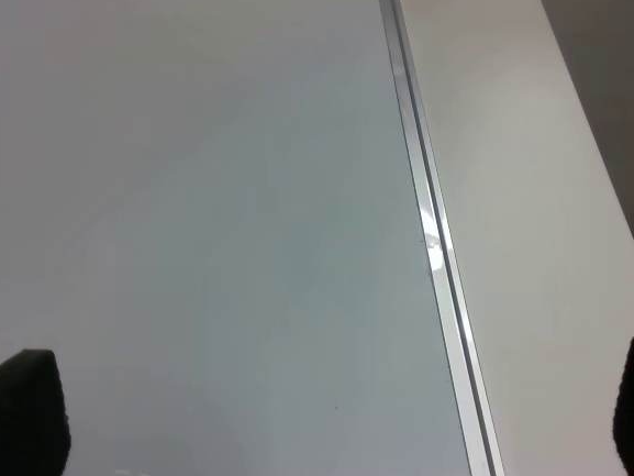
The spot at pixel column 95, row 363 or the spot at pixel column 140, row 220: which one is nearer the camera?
the spot at pixel column 95, row 363
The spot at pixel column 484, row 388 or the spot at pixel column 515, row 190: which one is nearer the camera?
the spot at pixel column 484, row 388
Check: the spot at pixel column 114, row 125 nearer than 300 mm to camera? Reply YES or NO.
NO
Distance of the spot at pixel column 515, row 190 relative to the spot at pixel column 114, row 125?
about 320 mm
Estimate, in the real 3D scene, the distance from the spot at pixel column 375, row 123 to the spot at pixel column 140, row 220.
about 208 mm
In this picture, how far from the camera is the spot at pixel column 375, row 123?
about 558 mm
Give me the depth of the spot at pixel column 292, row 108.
about 564 mm
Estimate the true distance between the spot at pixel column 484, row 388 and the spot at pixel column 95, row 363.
about 238 mm
